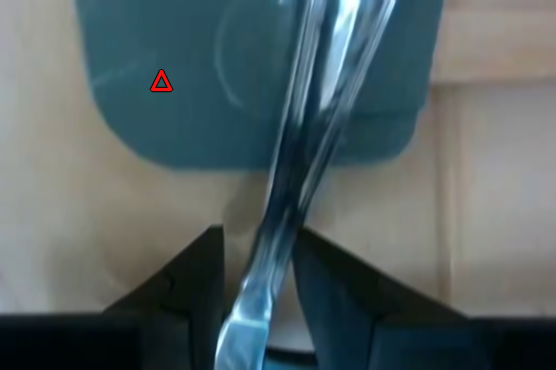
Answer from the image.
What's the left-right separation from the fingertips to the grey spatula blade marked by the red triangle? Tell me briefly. Maybe 2.7cm to the left.
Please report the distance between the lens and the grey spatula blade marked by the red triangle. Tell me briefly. Roughly 9.1cm.
